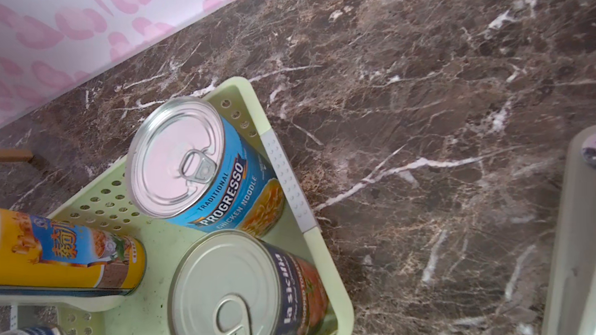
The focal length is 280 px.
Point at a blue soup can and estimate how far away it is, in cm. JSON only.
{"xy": [201, 182], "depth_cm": 18.8}
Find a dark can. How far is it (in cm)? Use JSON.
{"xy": [249, 301], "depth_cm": 15.7}
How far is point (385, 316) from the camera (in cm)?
22.7
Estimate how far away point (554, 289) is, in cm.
18.8
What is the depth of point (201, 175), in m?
0.190
